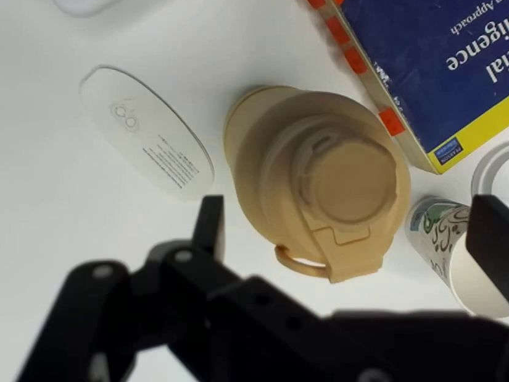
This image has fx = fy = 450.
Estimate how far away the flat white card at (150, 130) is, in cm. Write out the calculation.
Real span ≈ 6.5 cm
Edge pixels: (124, 157), (172, 108)
Span in pixels = sqrt((172 - 124)^2 + (157 - 108)^2) = 69 px
Depth = focal length * real span / span in pixels = 450 * 6.5 / 69 = 42.4 cm
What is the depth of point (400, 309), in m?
0.49
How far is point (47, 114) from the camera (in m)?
0.41
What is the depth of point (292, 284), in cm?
47.2
